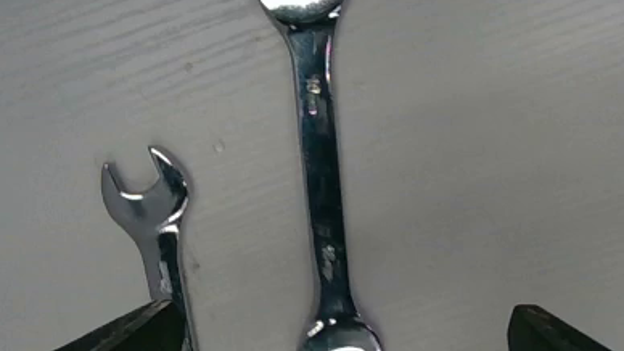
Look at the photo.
Does 200 millimetres of forward motion overshoot the long wrench at 322,171, in terms of where the gripper's fingertips end up? Answer yes or no.
Yes
From the long wrench at 322,171, is the gripper toward the right or left edge of the image?
Right
